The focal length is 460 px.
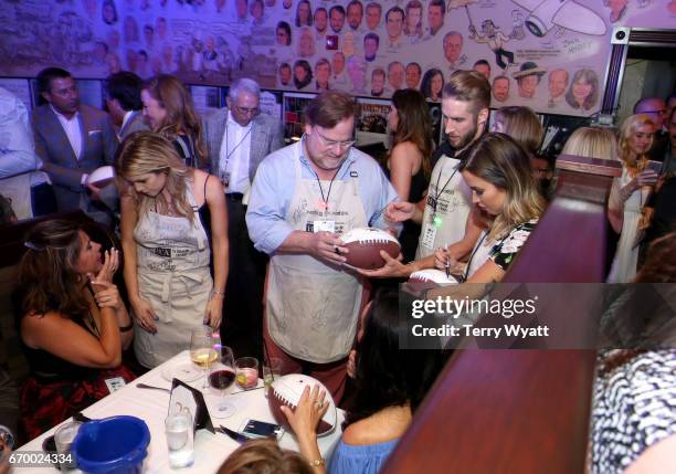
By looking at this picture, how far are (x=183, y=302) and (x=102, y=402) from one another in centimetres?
85

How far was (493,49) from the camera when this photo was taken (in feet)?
16.6

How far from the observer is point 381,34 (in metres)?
5.80

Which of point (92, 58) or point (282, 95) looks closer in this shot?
point (282, 95)

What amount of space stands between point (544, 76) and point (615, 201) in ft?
10.4

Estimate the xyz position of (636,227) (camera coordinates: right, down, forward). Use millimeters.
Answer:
(2260, -75, 3504)

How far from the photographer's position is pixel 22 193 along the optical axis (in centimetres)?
402

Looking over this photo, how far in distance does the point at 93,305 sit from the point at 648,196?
3.98 m

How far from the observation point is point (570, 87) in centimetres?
468

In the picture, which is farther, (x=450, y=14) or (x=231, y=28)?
(x=231, y=28)

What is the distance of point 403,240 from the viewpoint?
13.4 ft

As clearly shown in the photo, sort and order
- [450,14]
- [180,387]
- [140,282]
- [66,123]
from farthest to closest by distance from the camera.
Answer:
[450,14] > [66,123] > [140,282] > [180,387]

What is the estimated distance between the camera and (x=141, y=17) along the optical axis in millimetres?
7852

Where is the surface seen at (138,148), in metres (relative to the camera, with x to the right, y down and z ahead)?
(-1.09, -0.48, 2.53)

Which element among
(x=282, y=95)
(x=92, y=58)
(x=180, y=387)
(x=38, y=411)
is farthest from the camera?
(x=92, y=58)

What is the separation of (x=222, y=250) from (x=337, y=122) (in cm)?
109

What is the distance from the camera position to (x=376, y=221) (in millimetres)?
2830

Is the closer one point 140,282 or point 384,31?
point 140,282

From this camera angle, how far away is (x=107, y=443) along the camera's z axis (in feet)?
5.07

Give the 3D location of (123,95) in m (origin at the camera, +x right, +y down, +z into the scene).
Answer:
(-1.96, -1.29, 4.22)

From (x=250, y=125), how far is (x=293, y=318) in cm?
246

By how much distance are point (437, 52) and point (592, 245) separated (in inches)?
218

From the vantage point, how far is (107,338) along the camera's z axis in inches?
93.2
